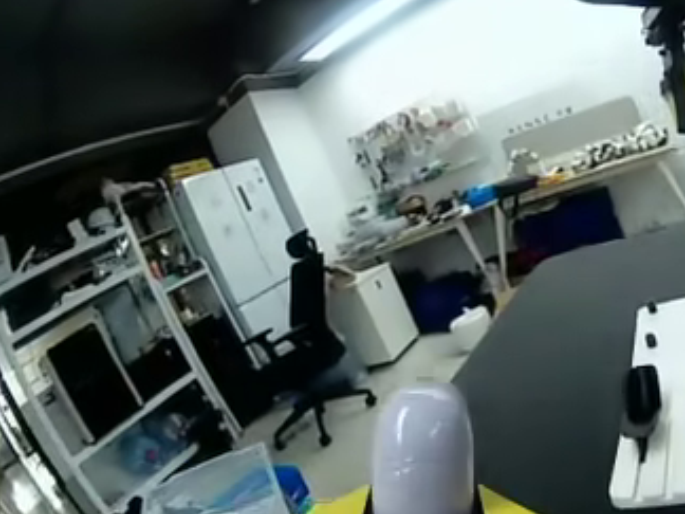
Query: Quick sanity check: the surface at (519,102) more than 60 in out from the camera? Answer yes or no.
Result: yes
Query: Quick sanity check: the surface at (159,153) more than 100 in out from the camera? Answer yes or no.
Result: yes
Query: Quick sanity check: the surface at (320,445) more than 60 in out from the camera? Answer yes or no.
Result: yes
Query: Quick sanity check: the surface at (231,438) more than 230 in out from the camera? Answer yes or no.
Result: no
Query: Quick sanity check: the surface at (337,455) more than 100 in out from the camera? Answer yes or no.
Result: no
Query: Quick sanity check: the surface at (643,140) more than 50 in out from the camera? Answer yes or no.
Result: yes
